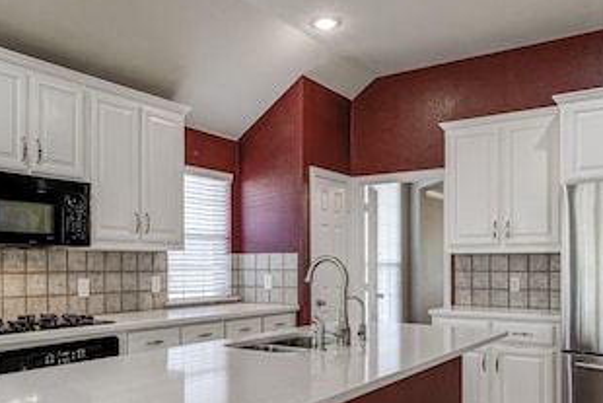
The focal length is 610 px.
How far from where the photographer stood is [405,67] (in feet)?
16.9

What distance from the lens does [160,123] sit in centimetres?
413

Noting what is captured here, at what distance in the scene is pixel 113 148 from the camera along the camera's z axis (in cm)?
379

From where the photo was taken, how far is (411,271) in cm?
706

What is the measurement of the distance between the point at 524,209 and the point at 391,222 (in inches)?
97.4

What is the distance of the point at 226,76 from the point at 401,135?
161cm

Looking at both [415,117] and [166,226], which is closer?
[166,226]

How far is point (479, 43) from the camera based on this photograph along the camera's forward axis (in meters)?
4.67

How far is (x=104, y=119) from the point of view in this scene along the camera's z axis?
374 cm

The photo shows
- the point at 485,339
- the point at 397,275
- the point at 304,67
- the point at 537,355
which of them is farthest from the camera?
the point at 397,275

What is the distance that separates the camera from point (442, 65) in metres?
5.06

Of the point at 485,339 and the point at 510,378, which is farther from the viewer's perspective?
the point at 510,378

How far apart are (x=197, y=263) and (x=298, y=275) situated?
84 cm

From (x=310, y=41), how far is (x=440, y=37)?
0.95m

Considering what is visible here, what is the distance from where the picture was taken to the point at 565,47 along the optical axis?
4.57m

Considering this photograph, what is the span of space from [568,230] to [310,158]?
2.03 m

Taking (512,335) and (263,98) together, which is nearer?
(512,335)

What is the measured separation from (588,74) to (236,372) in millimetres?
3659

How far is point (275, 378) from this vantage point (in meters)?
1.90

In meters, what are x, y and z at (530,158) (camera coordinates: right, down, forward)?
(1.59, -0.29, 4.34)

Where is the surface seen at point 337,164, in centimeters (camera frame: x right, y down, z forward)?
(31, -31, 533)

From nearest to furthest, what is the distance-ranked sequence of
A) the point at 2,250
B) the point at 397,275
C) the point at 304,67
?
the point at 2,250 → the point at 304,67 → the point at 397,275

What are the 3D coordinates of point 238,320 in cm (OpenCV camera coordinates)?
(-46, 85, 428)
